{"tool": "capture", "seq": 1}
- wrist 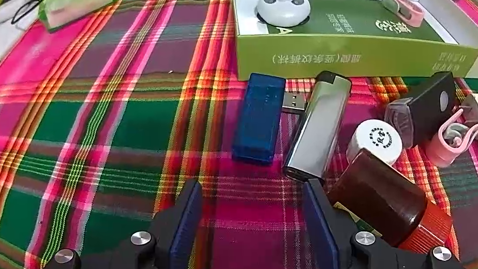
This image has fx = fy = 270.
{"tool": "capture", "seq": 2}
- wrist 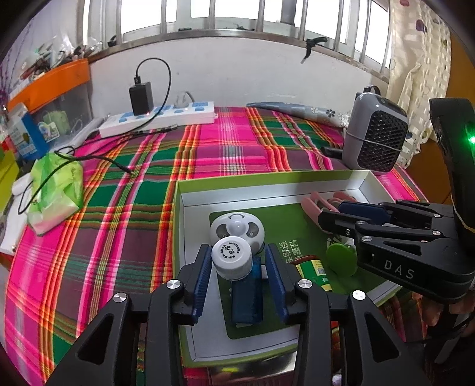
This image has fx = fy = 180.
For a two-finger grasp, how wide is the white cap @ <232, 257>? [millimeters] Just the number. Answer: 25
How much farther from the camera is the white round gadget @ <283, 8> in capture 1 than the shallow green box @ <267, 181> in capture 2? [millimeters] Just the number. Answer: 29
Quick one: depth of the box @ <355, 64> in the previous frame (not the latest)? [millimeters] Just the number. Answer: 166
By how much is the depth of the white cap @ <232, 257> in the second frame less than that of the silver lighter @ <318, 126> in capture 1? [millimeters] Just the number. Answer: 29
